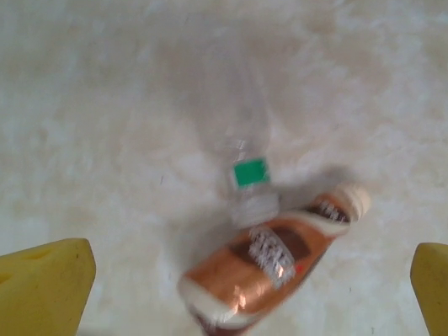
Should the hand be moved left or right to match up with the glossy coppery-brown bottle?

right

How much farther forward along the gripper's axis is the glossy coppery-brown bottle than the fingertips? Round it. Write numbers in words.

ten centimetres

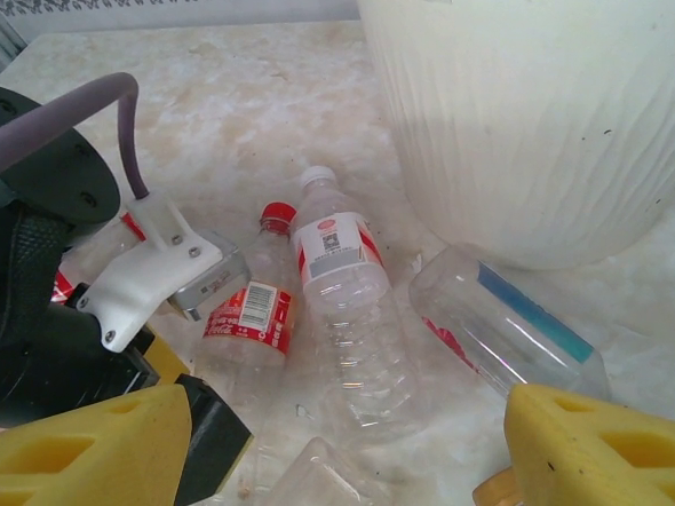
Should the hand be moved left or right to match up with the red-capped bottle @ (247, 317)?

left

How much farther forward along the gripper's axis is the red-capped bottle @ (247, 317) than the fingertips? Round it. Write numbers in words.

nineteen centimetres

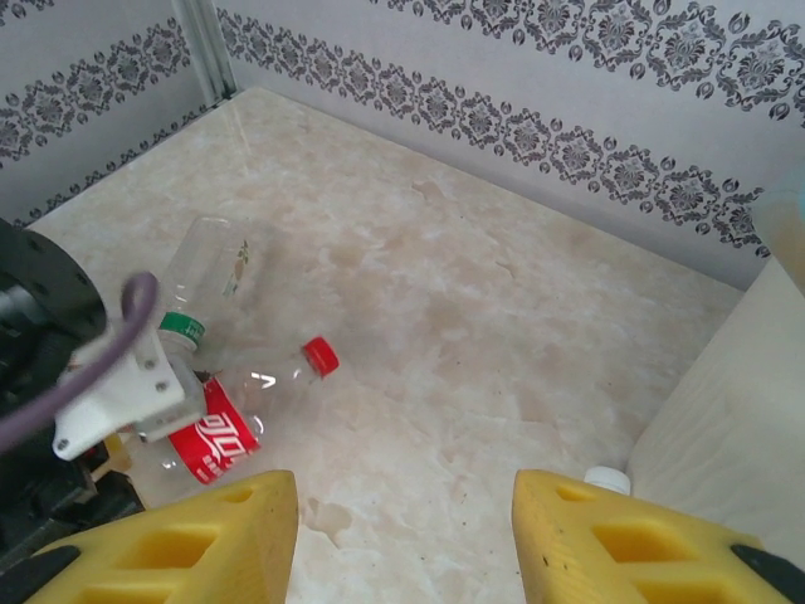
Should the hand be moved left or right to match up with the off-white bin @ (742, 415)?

right

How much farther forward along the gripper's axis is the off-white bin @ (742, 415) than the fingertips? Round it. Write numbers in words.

eleven centimetres

